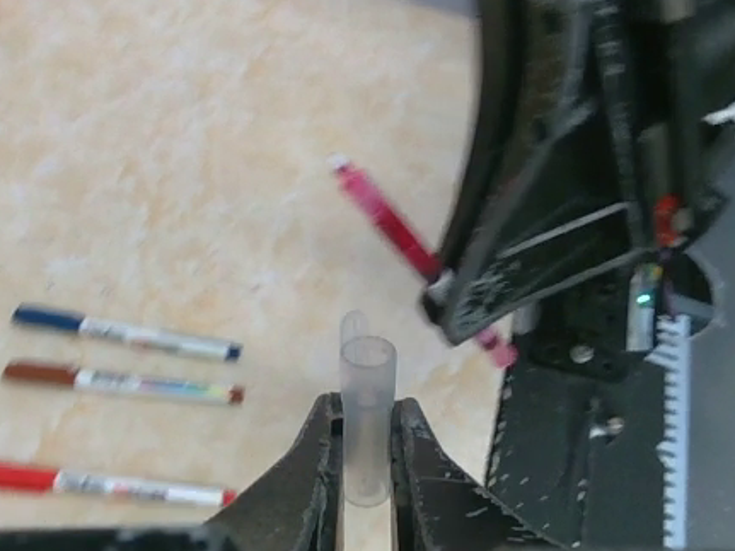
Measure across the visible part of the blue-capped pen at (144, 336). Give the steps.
Actual span ≈ 14.1 cm
Opposite edges: (15, 312), (239, 354)
Apparent span = sqrt((239 - 15)^2 + (354 - 312)^2) = 228 px
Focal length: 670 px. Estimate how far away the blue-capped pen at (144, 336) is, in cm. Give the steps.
Distance = focal length * actual span / apparent span = 670 * 14.1 / 228 = 41.4 cm
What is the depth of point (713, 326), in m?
0.499
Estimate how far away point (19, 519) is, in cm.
36.4
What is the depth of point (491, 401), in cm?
44.5
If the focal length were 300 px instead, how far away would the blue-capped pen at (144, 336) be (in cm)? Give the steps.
Distance = focal length * actual span / apparent span = 300 * 14.1 / 228 = 18.6 cm
